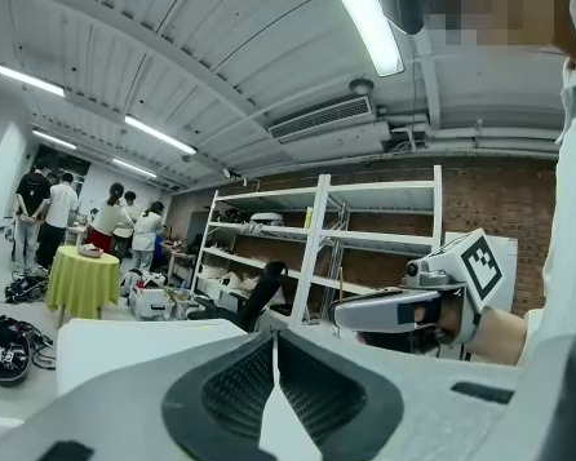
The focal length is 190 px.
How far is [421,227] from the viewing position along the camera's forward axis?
1.833 metres

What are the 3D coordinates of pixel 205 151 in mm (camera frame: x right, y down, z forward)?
(-1694, -1668, 3744)

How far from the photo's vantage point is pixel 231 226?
102.04 inches

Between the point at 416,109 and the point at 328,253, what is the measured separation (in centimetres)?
192.0

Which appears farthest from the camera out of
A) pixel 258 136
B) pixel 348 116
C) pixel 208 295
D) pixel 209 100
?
pixel 208 295

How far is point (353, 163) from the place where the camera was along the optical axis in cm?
251.4

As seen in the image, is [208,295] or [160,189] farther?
[160,189]

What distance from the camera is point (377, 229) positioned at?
2102 millimetres

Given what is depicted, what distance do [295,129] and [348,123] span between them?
62.6 centimetres

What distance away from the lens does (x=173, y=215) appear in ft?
18.562

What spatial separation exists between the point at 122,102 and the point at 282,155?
9.532 ft

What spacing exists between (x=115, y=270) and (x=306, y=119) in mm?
2539

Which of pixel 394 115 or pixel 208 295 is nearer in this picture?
pixel 394 115

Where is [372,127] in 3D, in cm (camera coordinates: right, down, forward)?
(87.8, -106.0, 182.5)

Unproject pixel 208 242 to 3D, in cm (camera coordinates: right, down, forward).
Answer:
(-143.3, 20.8, 336.4)

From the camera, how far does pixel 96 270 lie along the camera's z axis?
1.186m

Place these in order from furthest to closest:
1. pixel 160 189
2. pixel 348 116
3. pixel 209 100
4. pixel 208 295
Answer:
pixel 160 189, pixel 208 295, pixel 209 100, pixel 348 116

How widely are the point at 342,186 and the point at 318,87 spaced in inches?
38.17

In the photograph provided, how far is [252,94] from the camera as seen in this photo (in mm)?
2106

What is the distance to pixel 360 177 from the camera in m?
2.397

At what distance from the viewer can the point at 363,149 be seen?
222.4 cm

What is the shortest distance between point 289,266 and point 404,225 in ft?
4.968

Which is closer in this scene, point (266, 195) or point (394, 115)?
point (394, 115)
